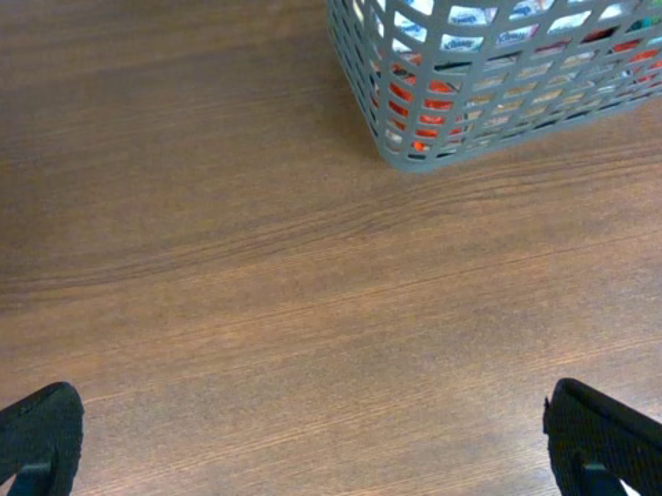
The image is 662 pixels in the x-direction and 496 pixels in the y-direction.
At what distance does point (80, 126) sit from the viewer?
19.55 inches

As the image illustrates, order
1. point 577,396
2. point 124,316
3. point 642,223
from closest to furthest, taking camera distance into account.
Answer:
point 577,396, point 124,316, point 642,223

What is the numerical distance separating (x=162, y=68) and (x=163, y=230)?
0.209 metres

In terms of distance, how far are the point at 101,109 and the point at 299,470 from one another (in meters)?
0.437

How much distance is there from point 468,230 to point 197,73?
35.6 centimetres

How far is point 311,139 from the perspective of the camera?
0.492 metres

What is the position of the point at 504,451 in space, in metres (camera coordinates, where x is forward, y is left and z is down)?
(0.388, -0.150, 0.177)

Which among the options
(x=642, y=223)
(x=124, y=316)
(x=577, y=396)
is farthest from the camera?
(x=642, y=223)

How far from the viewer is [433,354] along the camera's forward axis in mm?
415

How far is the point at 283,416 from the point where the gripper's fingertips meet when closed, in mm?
324

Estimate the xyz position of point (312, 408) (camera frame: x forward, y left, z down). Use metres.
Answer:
(0.398, 0.017, 0.143)

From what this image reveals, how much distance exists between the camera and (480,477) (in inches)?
14.97

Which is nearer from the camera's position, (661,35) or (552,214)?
(661,35)

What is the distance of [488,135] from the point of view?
17.44 inches

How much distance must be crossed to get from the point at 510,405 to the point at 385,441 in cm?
11.7

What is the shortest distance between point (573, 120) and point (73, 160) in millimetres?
540

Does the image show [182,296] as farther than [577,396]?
Yes

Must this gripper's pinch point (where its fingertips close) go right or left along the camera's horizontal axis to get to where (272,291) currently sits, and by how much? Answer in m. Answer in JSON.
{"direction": "left", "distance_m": 0.055}

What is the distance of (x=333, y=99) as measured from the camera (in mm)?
511

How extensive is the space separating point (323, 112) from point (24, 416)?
47.2 cm

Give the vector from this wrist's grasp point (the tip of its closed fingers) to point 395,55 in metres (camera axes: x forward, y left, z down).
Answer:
(0.215, -0.046, -0.167)

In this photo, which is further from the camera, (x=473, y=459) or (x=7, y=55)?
(x=7, y=55)

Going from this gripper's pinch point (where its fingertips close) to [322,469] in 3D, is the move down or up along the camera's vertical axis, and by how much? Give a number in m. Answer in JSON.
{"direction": "down", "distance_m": 0.156}

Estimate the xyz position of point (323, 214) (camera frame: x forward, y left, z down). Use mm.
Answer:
(462, 8, -35)

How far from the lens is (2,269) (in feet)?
1.439

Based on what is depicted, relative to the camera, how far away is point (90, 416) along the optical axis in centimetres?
8.5

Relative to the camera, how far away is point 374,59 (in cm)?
34.8
